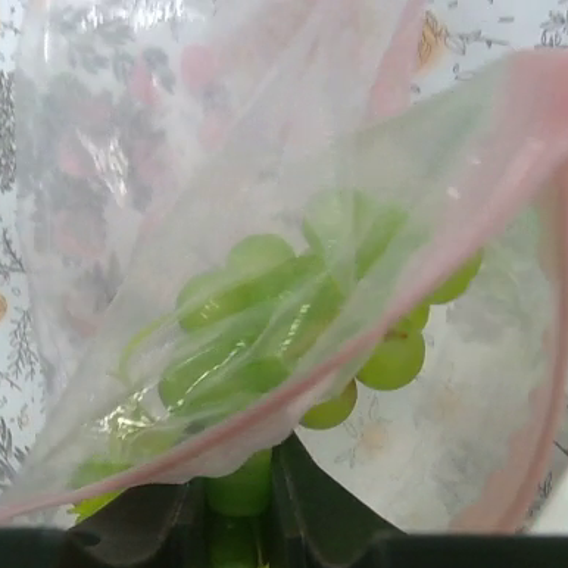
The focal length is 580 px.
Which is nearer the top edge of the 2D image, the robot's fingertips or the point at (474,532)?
The robot's fingertips
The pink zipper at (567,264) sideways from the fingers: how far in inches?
5 inches right
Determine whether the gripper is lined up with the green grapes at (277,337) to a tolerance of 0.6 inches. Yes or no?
No
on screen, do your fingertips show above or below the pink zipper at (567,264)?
Below
